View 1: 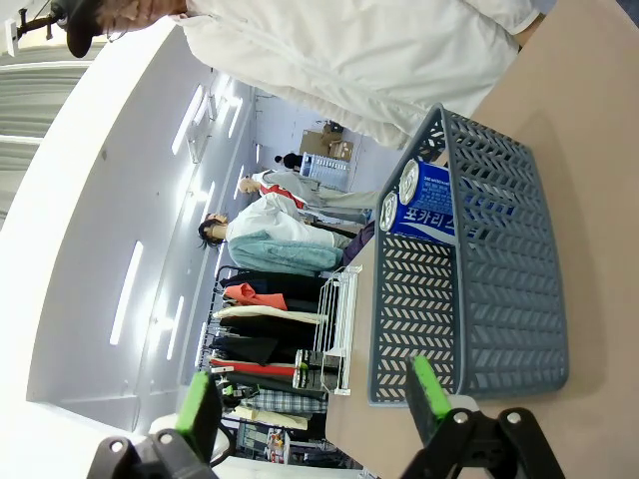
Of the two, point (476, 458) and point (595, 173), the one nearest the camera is point (476, 458).
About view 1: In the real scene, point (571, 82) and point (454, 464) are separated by 44.8 cm, point to point.
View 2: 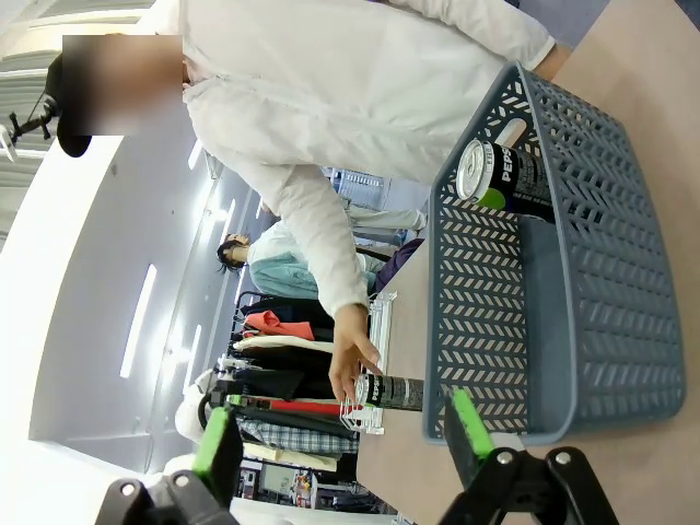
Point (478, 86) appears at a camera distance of 55.4 cm.
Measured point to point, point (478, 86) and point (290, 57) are 29.6 cm apart.
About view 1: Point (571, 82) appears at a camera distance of 32.5 cm.
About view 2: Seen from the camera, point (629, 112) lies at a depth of 34.3 cm.
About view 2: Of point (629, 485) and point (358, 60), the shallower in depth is point (629, 485).
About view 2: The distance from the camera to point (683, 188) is 26.0 cm.
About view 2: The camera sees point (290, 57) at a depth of 55.0 cm.
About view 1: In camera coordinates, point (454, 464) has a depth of 8.1 cm.
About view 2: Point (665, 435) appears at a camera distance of 23.2 cm.
